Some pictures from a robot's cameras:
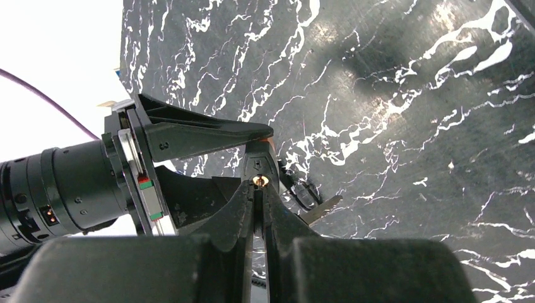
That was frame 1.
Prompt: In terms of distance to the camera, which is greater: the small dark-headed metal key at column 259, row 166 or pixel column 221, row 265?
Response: The small dark-headed metal key at column 259, row 166

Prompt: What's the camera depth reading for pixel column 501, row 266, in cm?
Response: About 25.7 cm

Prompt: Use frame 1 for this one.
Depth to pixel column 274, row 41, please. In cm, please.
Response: About 34.1 cm

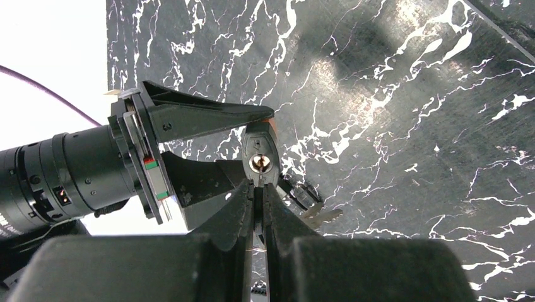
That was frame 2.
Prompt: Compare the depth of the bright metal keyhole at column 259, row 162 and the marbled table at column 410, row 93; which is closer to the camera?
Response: The bright metal keyhole

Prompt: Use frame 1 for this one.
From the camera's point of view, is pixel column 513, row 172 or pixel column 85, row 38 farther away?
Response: Pixel column 85, row 38

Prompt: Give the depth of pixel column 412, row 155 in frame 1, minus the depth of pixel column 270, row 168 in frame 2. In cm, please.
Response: 9.7 cm

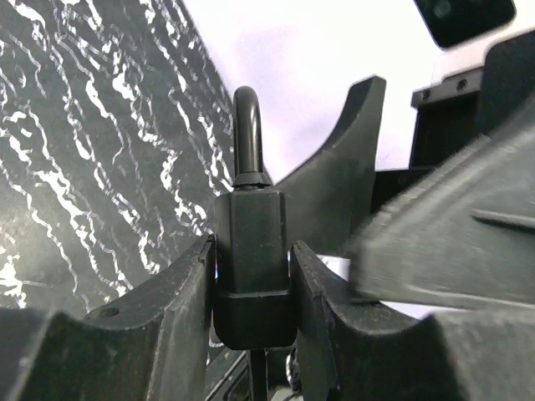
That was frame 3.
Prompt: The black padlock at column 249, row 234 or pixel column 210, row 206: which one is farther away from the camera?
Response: Pixel column 210, row 206

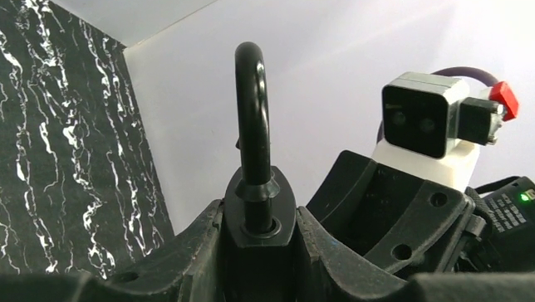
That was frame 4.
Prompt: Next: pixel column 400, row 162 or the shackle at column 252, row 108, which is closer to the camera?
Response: The shackle at column 252, row 108

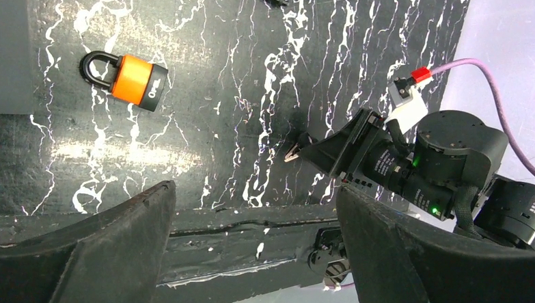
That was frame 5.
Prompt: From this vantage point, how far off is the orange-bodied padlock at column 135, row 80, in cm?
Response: About 27.7 cm

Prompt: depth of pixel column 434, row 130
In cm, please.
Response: About 29.3 cm

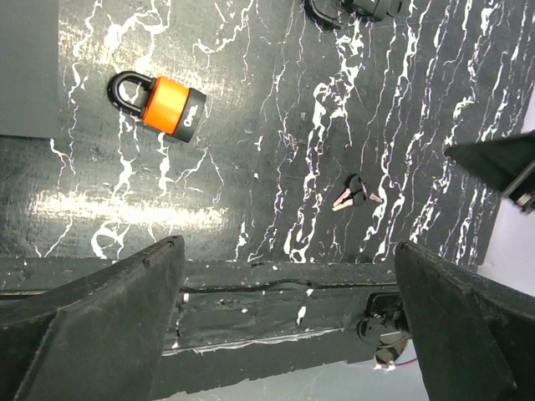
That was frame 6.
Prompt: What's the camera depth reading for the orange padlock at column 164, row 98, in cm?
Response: About 30.5 cm

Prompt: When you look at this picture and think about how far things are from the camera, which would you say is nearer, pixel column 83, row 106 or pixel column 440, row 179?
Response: Pixel column 83, row 106

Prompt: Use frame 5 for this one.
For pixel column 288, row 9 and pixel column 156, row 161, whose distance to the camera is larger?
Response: Pixel column 288, row 9

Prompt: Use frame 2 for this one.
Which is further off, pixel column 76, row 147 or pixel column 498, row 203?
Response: Pixel column 498, row 203

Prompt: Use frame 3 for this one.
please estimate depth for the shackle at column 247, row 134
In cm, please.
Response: About 11.4 cm

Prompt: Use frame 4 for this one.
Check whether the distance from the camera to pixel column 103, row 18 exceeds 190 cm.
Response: No

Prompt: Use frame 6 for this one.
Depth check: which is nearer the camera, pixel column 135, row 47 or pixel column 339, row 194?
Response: Pixel column 135, row 47

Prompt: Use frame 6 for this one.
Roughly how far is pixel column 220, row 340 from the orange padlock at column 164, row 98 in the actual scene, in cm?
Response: About 27.0 cm

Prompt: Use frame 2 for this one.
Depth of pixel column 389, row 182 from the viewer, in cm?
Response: About 32.3 cm

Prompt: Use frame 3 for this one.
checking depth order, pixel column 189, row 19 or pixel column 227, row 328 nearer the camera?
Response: Pixel column 227, row 328

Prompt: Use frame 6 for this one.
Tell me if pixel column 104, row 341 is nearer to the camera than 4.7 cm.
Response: No

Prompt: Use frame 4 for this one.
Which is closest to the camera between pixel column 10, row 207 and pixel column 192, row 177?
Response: Pixel column 10, row 207

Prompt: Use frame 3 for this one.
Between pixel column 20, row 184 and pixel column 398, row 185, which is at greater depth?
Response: Pixel column 20, row 184

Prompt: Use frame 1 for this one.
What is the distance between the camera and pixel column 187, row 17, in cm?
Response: About 44.7 cm

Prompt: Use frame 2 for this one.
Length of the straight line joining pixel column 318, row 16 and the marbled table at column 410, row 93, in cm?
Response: About 12.4 cm

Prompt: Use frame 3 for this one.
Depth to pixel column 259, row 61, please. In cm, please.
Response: About 70.0 cm

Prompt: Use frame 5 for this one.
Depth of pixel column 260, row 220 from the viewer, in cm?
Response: About 45.4 cm

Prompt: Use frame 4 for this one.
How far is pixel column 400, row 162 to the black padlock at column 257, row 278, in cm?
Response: About 13.4 cm

